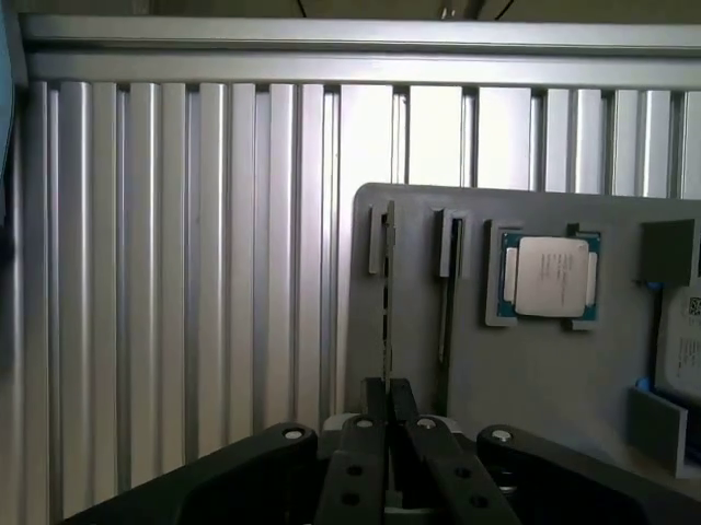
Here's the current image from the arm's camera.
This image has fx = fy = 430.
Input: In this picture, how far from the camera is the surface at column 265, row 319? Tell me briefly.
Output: 25.0 centimeters or so.
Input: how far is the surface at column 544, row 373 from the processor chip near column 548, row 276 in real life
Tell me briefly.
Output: roughly 5.8 centimeters
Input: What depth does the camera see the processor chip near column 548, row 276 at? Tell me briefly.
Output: I'd say 22.7 centimeters.
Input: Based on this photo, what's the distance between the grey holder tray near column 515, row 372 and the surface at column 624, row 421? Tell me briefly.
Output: Straight line: 6.9 centimeters.
